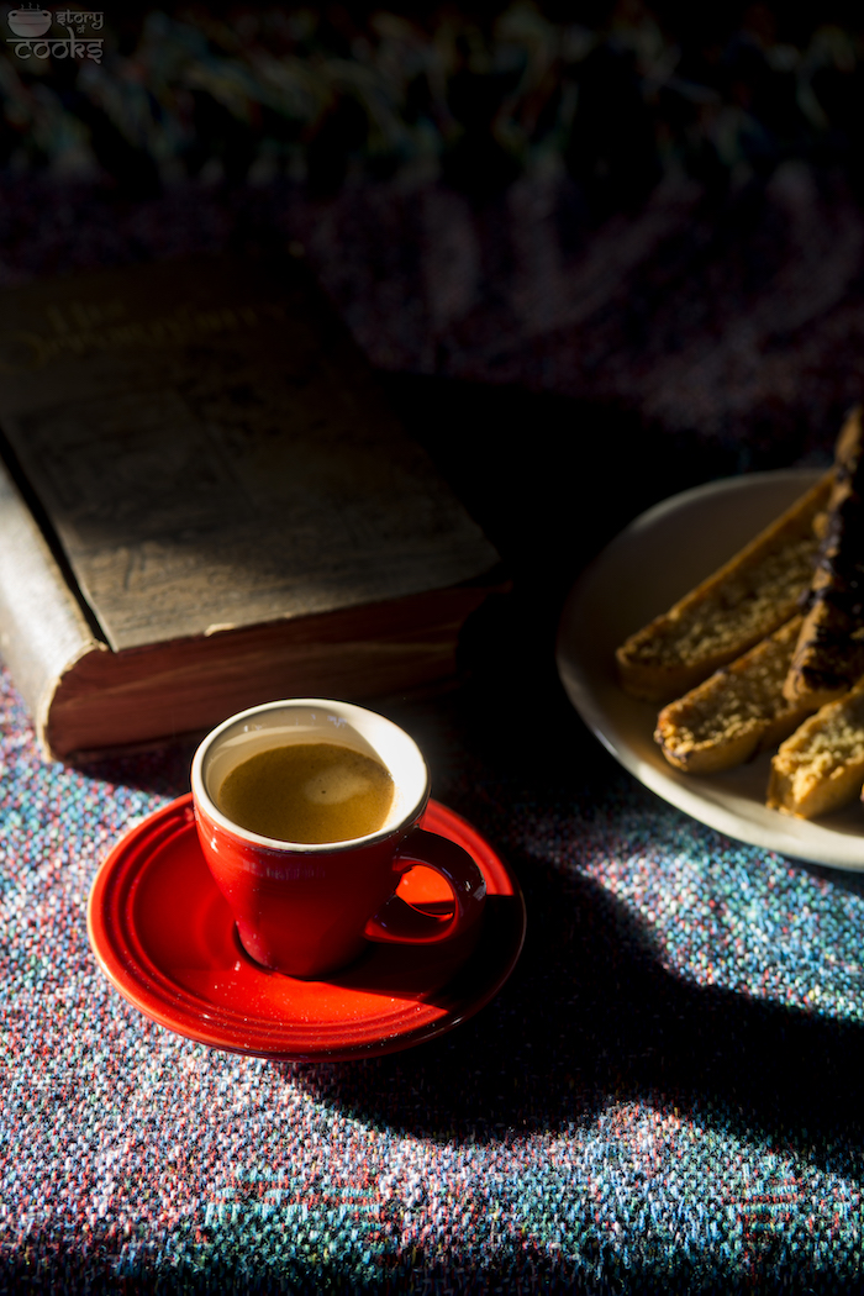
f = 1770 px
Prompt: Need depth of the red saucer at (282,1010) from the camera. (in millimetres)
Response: I'd say 477mm.

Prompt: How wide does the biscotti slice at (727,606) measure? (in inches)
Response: Somewhere near 1.1in.

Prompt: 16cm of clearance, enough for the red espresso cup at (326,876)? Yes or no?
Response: Yes.

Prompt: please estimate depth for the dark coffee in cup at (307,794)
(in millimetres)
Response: That's 486mm.

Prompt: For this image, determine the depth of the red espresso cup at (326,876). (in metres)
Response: Close to 0.462m.

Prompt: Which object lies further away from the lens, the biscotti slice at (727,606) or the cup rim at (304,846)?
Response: The biscotti slice is farther.

